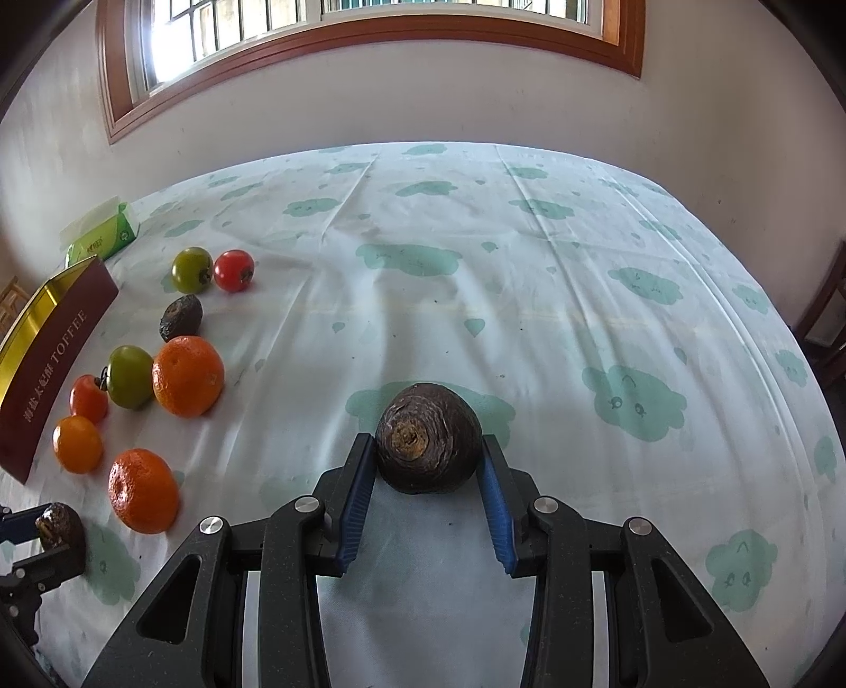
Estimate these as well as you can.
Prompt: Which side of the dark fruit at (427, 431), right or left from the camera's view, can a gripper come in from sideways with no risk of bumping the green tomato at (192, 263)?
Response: Right

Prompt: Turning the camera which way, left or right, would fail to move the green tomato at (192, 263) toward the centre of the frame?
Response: Right

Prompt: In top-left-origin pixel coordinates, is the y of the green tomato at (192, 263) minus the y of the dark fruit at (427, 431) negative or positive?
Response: Negative

